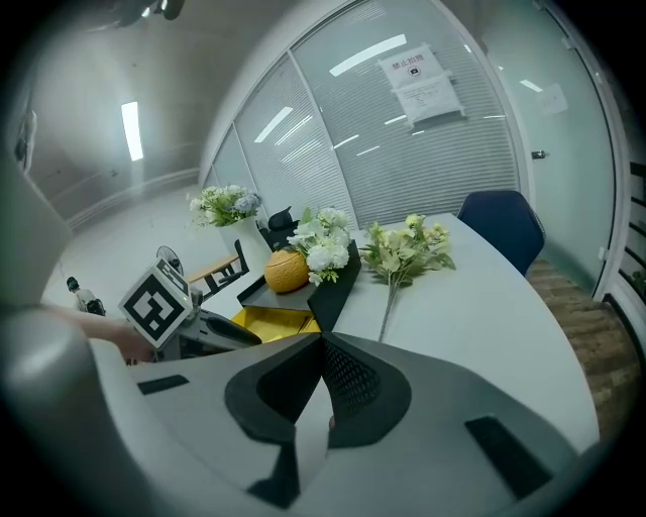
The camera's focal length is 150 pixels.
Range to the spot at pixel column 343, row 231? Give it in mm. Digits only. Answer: 303
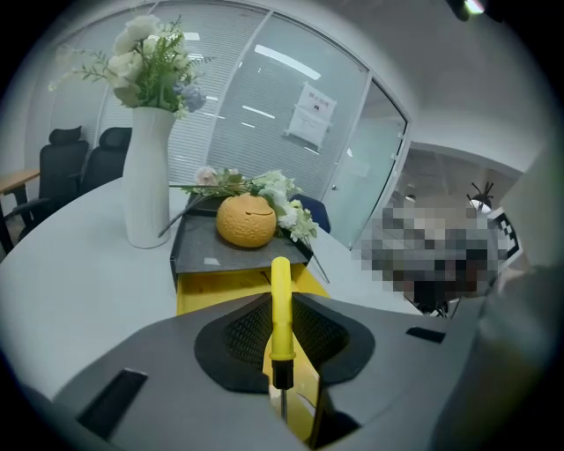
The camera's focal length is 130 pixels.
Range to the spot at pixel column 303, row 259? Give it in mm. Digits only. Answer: 224
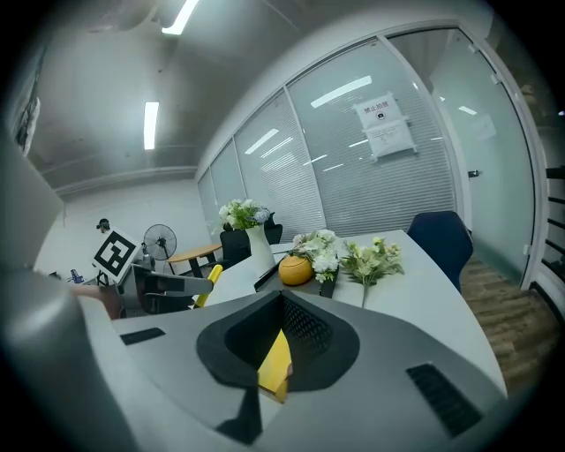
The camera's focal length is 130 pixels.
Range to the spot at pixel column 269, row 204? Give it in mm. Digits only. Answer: 1646
